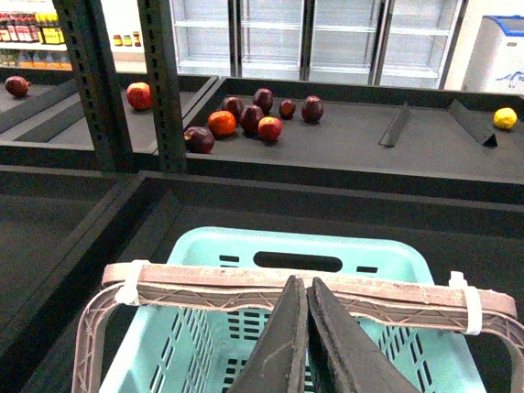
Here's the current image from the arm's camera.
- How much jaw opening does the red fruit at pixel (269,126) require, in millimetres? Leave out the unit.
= 72
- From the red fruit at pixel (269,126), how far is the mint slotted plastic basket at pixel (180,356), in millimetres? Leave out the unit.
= 870
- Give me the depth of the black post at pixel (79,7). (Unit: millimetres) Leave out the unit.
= 658
